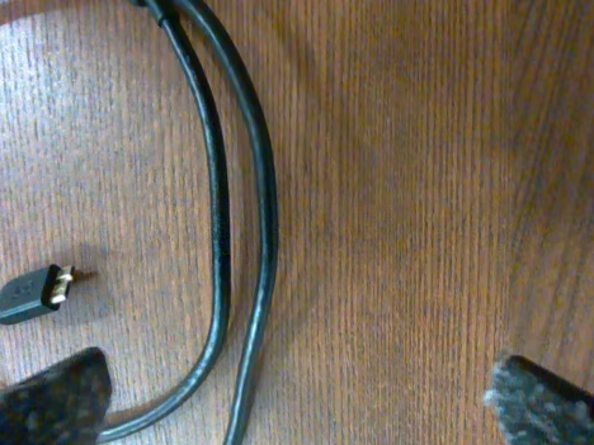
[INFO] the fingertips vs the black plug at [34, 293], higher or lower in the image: lower
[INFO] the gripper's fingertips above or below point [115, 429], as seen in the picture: above
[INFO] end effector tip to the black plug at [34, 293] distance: 0.098 m
